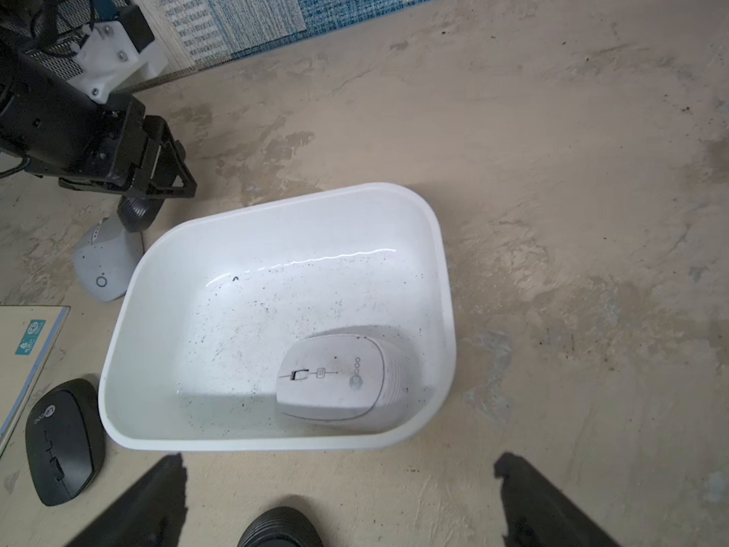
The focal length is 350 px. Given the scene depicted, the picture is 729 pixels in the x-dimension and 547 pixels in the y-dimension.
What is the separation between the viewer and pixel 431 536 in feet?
0.70

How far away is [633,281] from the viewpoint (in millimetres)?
252

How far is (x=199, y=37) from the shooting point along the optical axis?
1.770 ft

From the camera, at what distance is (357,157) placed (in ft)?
1.22

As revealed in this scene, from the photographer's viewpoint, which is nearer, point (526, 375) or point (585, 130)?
point (526, 375)

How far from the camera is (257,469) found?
253 mm

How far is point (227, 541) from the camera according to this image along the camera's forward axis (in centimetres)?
23.5

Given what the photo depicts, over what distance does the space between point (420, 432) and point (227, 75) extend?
0.53 meters

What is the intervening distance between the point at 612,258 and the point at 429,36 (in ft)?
1.06

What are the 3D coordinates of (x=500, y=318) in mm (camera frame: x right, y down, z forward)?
(98, 30, 261)

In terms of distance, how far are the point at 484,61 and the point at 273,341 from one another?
1.148ft

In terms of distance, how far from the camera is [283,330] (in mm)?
298

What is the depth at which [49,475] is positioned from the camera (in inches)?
10.43

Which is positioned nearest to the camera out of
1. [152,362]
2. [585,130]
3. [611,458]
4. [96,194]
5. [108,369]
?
[611,458]

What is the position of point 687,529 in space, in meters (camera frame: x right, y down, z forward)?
(0.167, 0.124, 0.192)

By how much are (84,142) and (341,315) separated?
23.4 cm

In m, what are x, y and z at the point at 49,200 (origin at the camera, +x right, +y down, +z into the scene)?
(-0.473, -0.101, 0.493)

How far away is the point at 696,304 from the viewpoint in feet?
0.78

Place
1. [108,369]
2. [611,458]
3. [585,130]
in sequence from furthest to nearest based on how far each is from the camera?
1. [585,130]
2. [108,369]
3. [611,458]

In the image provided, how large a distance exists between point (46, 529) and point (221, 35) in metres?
0.61

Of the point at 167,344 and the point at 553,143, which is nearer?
the point at 167,344

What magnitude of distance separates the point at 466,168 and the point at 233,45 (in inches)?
17.58

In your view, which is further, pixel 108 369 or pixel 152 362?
pixel 152 362
